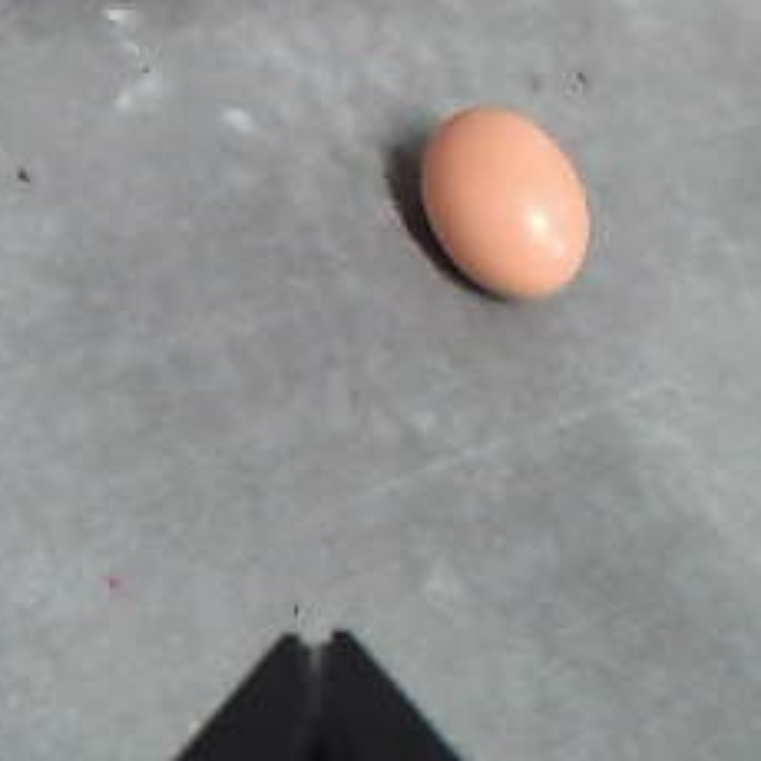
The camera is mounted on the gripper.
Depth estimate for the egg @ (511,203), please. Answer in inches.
Roughly 16.9 inches

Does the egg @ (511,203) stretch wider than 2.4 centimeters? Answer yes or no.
Yes

